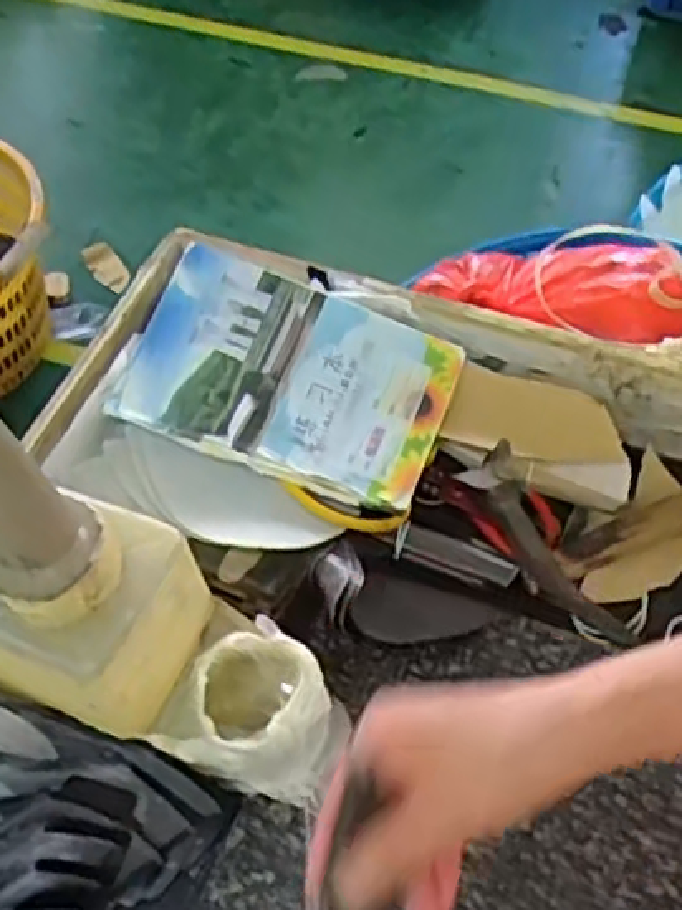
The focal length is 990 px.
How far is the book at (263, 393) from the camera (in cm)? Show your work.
Opposite edges: (146, 325), (435, 440)
Real size ≈ 21.3 cm
Apparent size = √((435 - 146)² + (440 - 325)²) = 311 px
Depth = focal length · real size / apparent size = 990 · 21.3 / 311 = 67.8 cm
